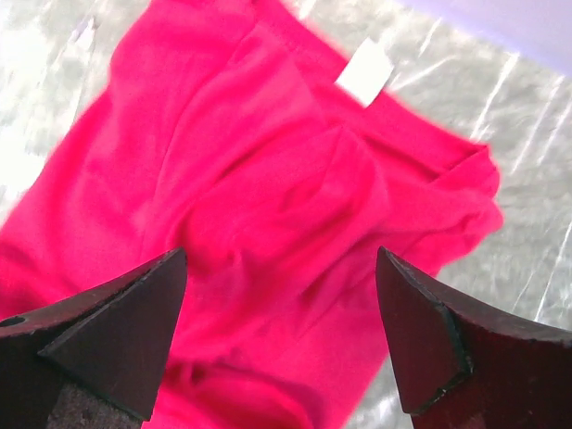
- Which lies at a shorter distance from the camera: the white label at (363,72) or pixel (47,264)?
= pixel (47,264)
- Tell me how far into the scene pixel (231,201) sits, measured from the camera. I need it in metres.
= 0.200
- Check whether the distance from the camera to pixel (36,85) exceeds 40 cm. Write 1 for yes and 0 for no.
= 0
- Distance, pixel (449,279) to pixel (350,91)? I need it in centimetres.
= 14.7
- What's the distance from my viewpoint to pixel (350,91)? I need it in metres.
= 0.227
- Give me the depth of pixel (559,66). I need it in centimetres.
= 26.9
